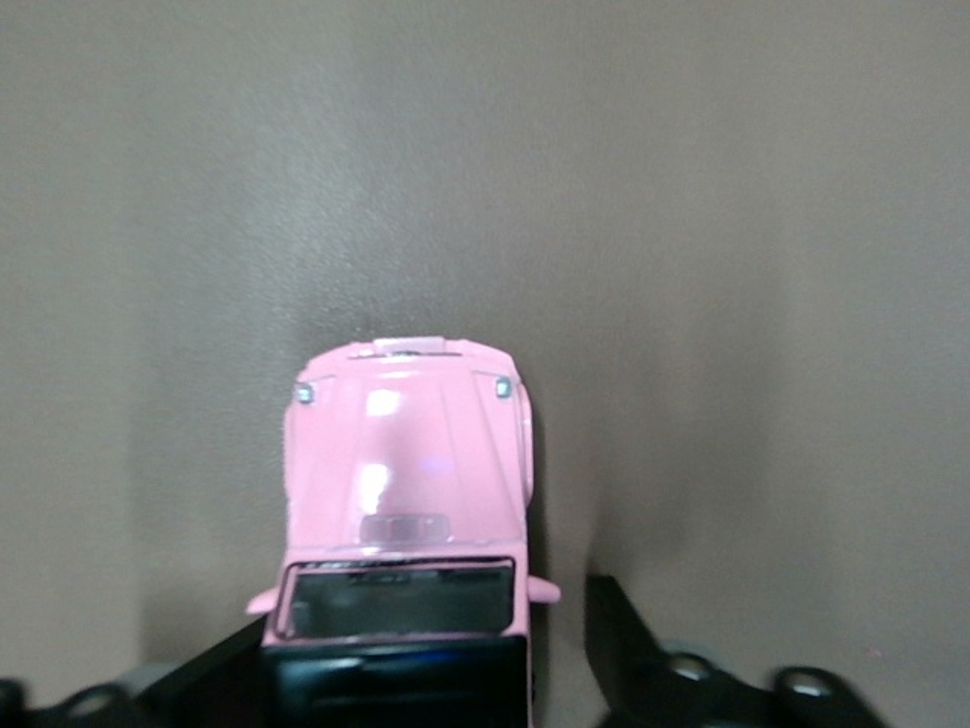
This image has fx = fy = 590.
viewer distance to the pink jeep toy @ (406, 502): 4.4in
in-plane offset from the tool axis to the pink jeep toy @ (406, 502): 0.2in to the left, 1.6in up
